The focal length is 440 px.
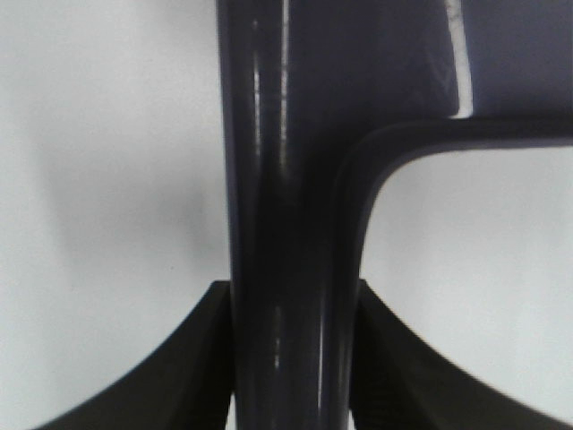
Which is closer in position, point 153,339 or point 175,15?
point 175,15

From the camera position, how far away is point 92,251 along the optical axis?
0.489 feet

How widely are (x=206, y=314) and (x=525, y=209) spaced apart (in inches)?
4.45

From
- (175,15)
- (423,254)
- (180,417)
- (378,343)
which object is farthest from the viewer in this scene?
(423,254)

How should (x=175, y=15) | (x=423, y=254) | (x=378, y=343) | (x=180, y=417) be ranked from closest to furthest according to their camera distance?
(x=180, y=417), (x=378, y=343), (x=175, y=15), (x=423, y=254)

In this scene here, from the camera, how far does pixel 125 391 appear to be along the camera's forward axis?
0.229ft

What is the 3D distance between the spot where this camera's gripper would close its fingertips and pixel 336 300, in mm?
19

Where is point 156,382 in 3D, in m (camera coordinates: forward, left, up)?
(0.072, 0.021, -0.030)

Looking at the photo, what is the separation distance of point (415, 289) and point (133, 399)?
0.115 meters

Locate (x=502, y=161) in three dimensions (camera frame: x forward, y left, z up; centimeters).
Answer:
(14.4, -7.0, 1.1)

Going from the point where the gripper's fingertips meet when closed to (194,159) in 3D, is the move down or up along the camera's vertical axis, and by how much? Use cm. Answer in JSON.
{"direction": "up", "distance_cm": 4.3}

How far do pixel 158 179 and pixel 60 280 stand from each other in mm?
51

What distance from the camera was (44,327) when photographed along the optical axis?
15.8 cm

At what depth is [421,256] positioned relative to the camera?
154 mm

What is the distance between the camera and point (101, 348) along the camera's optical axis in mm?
162

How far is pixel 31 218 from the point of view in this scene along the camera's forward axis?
144mm

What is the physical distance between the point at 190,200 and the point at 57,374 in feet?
0.281

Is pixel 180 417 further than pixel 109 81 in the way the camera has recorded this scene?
No

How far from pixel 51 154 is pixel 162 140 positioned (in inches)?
1.34

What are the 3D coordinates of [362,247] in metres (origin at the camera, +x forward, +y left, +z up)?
(0.147, -0.026, -0.017)

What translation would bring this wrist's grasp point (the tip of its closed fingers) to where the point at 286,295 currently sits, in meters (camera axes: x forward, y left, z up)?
(0.005, -0.001, 0.003)

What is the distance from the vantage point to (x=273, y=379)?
13.0 cm

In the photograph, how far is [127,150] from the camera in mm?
138

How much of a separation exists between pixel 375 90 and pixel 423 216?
0.154ft

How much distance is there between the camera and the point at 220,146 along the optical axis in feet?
0.455

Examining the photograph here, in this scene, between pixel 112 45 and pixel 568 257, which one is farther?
pixel 568 257

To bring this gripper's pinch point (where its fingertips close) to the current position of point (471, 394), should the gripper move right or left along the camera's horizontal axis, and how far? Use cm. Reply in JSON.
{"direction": "right", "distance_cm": 2.8}
